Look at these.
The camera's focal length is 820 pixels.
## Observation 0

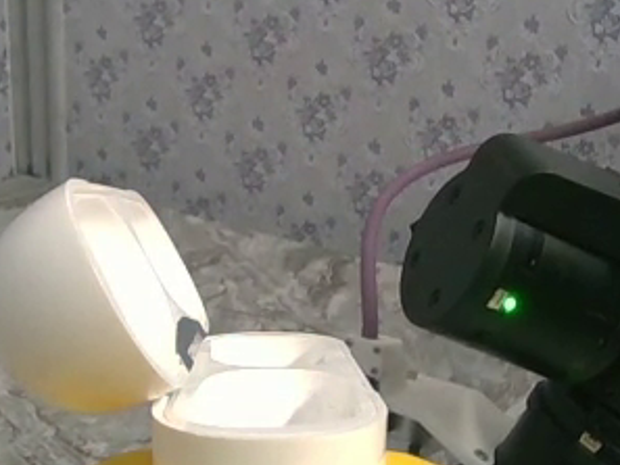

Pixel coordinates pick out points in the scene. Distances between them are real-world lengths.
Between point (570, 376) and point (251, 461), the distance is 23 cm.
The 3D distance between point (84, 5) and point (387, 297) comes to 42 cm.
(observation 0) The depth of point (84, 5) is 80 cm.
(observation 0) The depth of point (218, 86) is 79 cm.
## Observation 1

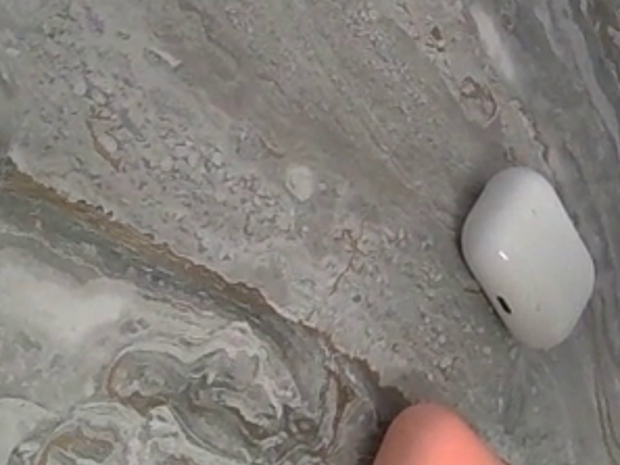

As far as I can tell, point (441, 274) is 27 cm from the camera.
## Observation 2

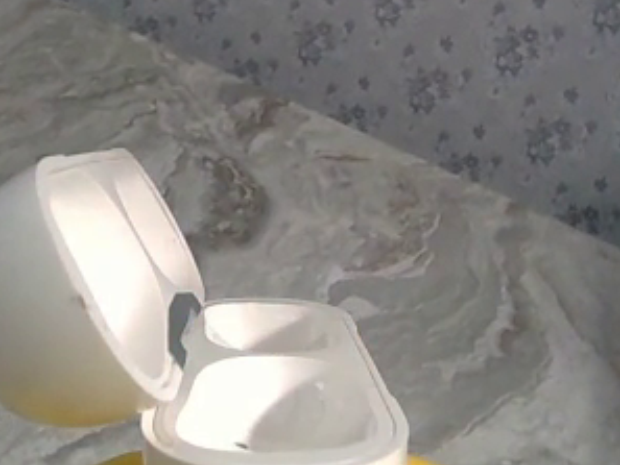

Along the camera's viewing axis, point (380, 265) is 57 cm out.
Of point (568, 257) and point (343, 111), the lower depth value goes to point (568, 257).
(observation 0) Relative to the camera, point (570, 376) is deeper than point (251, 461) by 21 cm.
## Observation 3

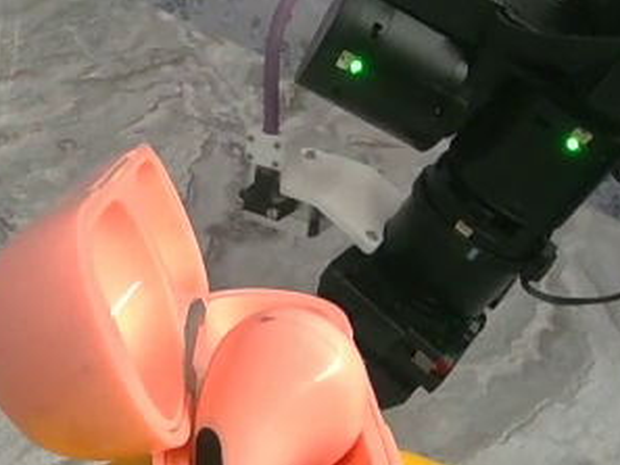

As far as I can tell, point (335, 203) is 37 cm from the camera.
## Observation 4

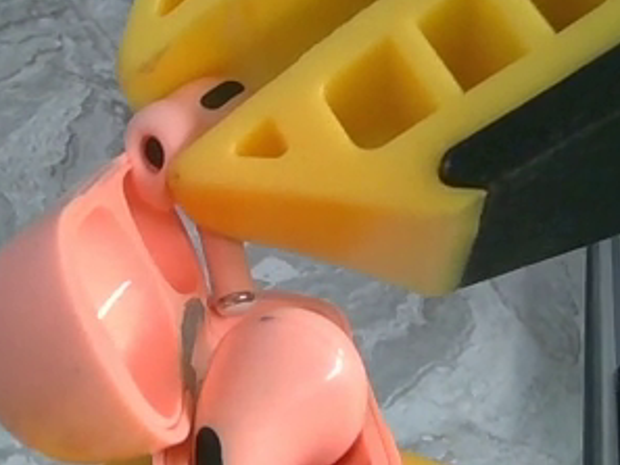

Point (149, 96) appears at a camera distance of 11 cm.
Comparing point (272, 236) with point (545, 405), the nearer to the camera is point (272, 236).
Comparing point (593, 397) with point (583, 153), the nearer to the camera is point (583, 153).
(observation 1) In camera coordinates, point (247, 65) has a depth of 22 cm.
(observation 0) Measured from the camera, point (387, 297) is 67 cm away.
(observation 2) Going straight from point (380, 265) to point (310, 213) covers 7 cm.
